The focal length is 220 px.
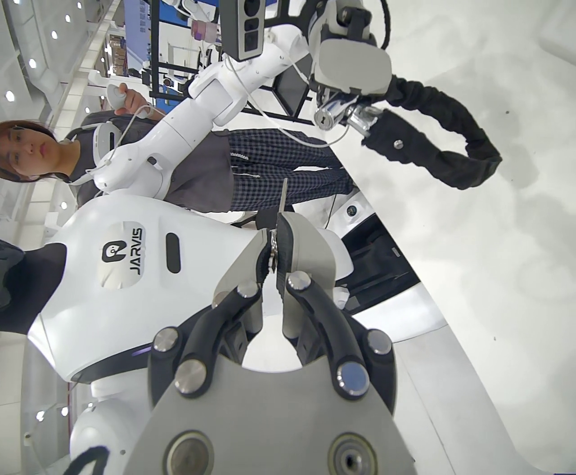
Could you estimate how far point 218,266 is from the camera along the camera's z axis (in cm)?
40.0

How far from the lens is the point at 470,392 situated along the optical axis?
861 mm

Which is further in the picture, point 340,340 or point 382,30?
point 382,30

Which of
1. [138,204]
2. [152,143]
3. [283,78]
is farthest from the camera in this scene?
[283,78]

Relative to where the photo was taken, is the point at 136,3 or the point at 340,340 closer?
the point at 340,340

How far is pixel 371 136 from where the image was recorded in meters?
0.172

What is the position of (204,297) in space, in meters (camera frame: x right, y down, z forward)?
(-0.127, 0.113, 0.360)

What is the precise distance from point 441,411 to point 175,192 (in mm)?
1591

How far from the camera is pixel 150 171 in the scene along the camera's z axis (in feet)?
1.524

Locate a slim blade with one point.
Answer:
(284, 194)

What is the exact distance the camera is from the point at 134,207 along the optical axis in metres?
0.355

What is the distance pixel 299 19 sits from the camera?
228 millimetres

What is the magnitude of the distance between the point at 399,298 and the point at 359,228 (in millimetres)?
293

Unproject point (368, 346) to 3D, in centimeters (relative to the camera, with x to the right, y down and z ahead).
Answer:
(3.0, 3.9, 7.0)

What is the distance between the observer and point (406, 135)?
6.69 inches

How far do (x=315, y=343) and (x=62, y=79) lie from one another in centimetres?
681.9

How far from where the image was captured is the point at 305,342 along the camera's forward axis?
0.081 meters

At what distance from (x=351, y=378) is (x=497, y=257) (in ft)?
1.476
